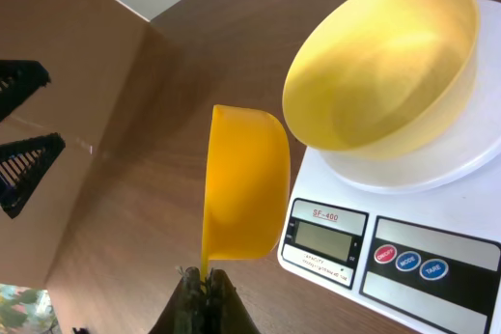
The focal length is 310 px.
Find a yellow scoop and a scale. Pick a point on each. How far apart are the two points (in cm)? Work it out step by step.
Yellow scoop: at (247, 168), depth ≈ 9.9 cm
Scale: at (402, 236), depth ≈ 20.2 cm
Offset in the image plane ≈ 12.1 cm
Depth offset = 20.2 − 9.9 = 10.3 cm
Total distance = √(offset in the image plane² + depth offset²) = √(12.1² + 10.3²) = 15.9 cm
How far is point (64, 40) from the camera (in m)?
0.813
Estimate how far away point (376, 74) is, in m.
0.234
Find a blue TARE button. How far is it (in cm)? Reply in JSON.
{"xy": [434, 267], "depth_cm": 18.4}
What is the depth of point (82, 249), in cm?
69.9
